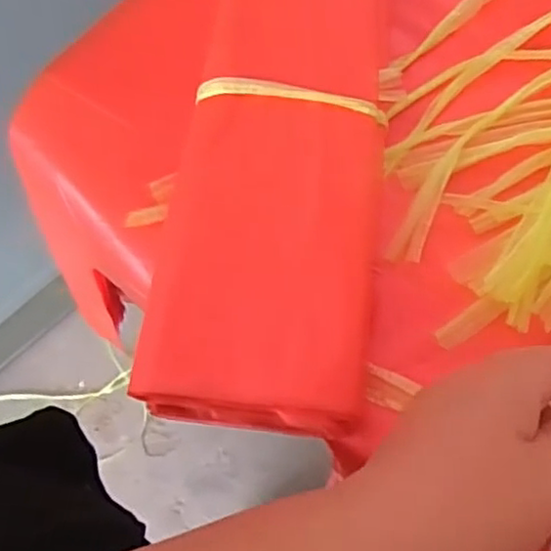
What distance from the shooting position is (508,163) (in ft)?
1.393

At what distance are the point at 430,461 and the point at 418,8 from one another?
1.200 ft

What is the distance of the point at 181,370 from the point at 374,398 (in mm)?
113

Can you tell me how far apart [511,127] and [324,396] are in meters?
0.232

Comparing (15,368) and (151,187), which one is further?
(15,368)

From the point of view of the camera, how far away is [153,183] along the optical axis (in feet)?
1.377

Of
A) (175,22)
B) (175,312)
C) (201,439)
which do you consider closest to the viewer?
(175,312)

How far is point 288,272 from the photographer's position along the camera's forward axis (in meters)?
0.352

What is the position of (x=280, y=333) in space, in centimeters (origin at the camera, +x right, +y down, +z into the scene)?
(0.3, 3.0, 34.1)

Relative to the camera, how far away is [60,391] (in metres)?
0.794

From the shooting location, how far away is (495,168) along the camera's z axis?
42.4cm

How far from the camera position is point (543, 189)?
1.318 ft

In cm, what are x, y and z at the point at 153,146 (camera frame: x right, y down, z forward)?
(-7.9, -8.4, 42.6)

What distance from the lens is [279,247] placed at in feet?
1.166

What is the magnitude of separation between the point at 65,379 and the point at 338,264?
0.538 meters

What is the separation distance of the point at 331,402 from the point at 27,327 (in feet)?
2.038

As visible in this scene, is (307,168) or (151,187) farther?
(151,187)

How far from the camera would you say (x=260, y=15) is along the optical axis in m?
0.434

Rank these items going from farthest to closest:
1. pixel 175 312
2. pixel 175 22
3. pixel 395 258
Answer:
pixel 175 22 > pixel 395 258 > pixel 175 312

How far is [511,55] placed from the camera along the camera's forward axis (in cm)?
45.6

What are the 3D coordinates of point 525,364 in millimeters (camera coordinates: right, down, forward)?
(101, 36, 263)

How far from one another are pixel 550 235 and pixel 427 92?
0.135 m

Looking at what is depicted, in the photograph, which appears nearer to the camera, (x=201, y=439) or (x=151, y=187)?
(x=151, y=187)
